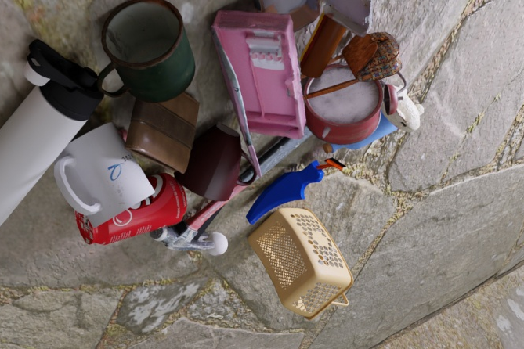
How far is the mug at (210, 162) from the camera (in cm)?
99.9
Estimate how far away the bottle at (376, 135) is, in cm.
119.0
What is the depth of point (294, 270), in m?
1.278
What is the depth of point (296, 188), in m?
1.190
